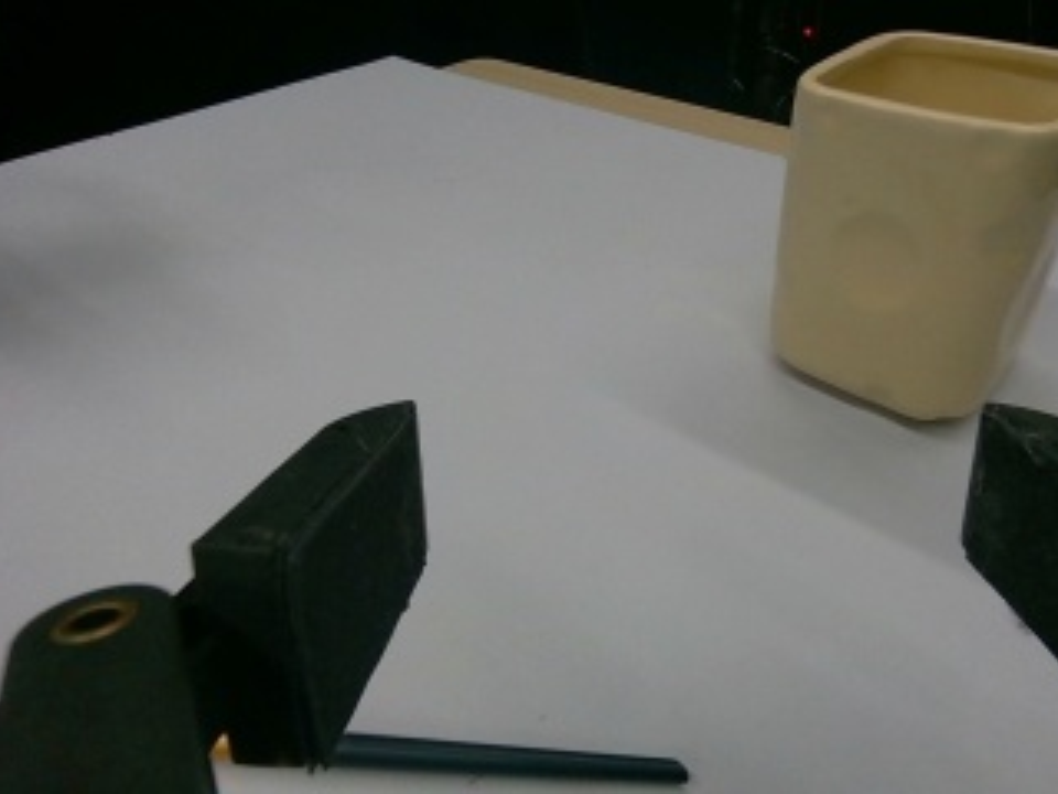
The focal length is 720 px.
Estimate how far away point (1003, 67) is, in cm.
24.7
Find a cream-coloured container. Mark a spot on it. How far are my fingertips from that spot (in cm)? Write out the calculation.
Where the fingertips would meet: pixel (686, 437), depth ≈ 11.2 cm
Cream-coloured container: pixel (950, 124), depth ≈ 19.3 cm
Ahead = object depth - fingertip depth = 19.3 - 11.2 = 8.1 cm
Right of the fingertips ≈ 7.8 cm
Down from the fingertips ≈ -8.0 cm
Distance = √(ahead² + right² + down²) = √(8.1² + 7.8² + (-8.0)²) = 13.8 cm
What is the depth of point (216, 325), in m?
0.321
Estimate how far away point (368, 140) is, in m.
0.490
